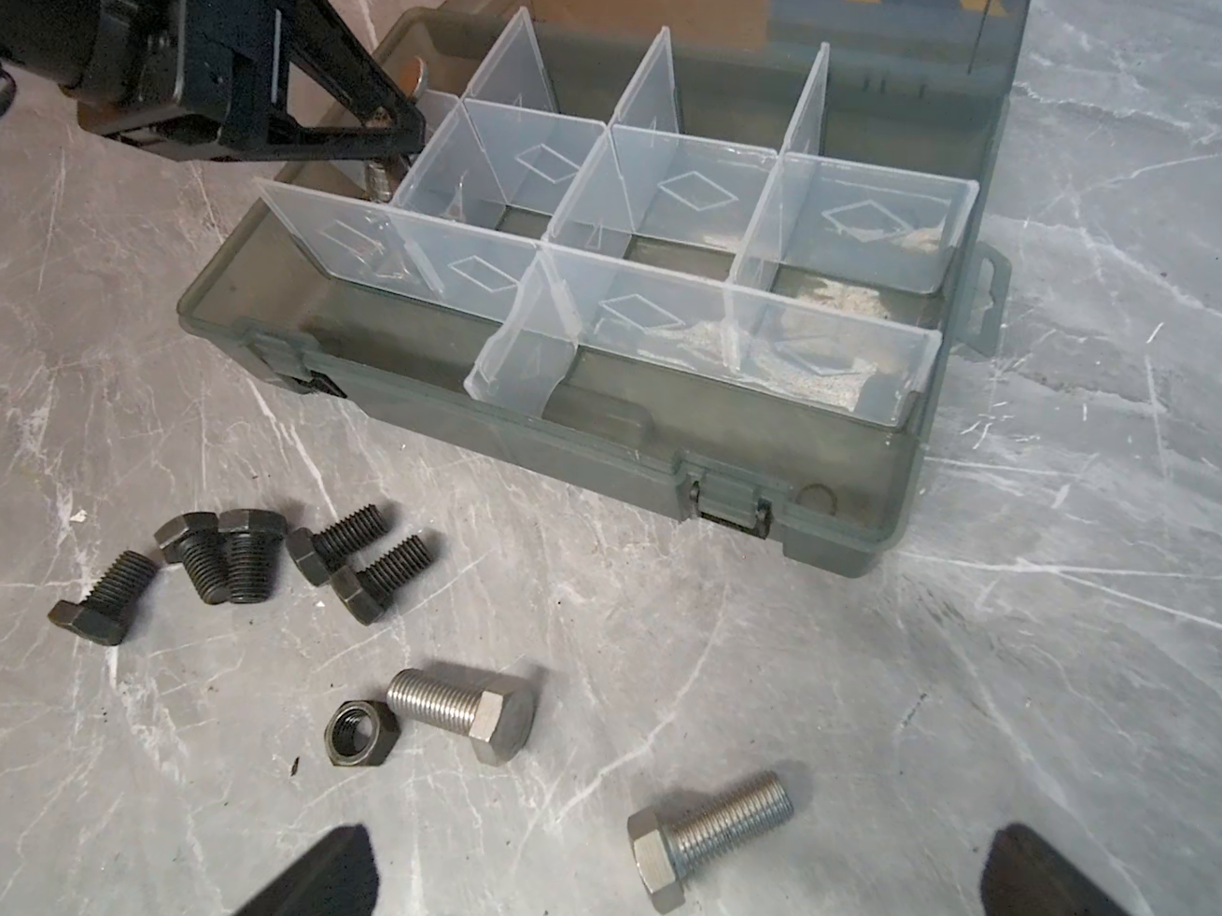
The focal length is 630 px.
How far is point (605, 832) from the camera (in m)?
0.209
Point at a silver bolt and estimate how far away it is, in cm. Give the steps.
Position in the image: (681, 845)
Opposite edges: (638, 872), (777, 779)
Span in pixels = √((777 − 638)² + (872 − 779)²) = 167 px
Physical span ≈ 4.9 cm
Depth = focal length × physical span / span in pixels = 630 × 4.9 / 167 = 18.5 cm
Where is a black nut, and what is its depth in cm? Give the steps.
Position in the image: (364, 724)
Opposite edges: (325, 733), (399, 733)
Span in pixels = 399 − 325 = 74 px
Physical span ≈ 2.6 cm
Depth = focal length × physical span / span in pixels = 630 × 2.6 / 74 = 22.1 cm
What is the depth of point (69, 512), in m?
0.288
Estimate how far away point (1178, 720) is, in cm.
20.1
